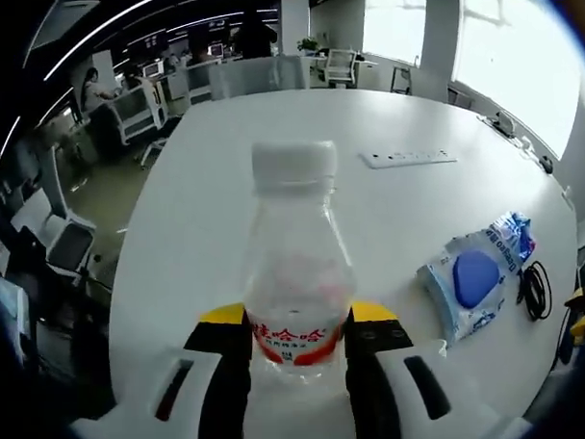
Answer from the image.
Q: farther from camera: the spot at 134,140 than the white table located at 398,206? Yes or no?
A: yes
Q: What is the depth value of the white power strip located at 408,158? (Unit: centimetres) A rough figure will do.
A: 37 centimetres
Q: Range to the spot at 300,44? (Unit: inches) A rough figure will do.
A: 97 inches
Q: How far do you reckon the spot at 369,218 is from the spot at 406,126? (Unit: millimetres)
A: 422 millimetres
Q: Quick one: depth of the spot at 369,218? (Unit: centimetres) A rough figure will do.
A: 26 centimetres
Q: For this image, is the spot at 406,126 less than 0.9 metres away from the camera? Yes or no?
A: yes
